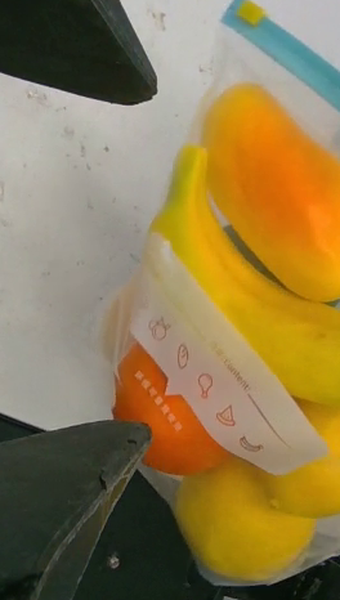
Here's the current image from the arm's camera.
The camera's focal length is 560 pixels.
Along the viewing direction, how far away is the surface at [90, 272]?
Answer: 18.0 inches
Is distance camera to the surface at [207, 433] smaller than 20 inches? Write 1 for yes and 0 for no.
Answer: 1
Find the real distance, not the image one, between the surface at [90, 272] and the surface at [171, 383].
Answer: 8.6 inches
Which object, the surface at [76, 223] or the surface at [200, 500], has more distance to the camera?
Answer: The surface at [76, 223]
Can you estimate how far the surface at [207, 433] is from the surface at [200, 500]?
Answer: 2.6 inches
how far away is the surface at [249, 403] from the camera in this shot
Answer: 9.4 inches
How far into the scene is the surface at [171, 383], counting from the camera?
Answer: 10.2 inches
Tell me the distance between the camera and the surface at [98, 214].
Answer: 18.1 inches
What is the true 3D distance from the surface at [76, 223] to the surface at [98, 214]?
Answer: 0.8 inches
